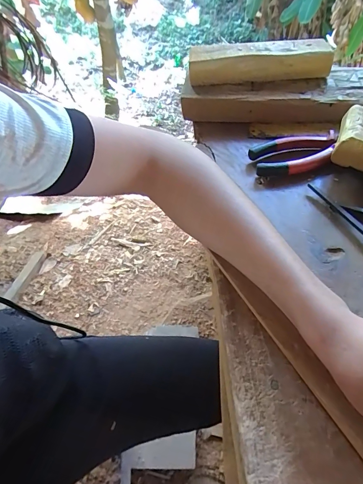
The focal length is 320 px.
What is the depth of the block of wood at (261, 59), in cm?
48.8
